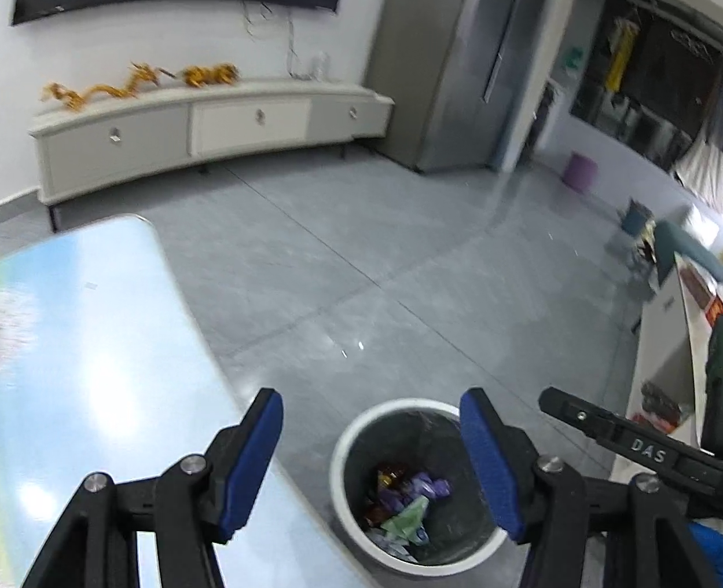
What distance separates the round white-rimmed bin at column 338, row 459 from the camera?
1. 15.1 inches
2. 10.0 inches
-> 1. 15.1 inches
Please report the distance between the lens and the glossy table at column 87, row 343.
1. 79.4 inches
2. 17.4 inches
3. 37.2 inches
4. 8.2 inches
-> 4. 8.2 inches
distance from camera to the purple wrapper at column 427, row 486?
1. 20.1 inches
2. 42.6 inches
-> 1. 20.1 inches
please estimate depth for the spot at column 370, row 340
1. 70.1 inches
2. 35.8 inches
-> 2. 35.8 inches
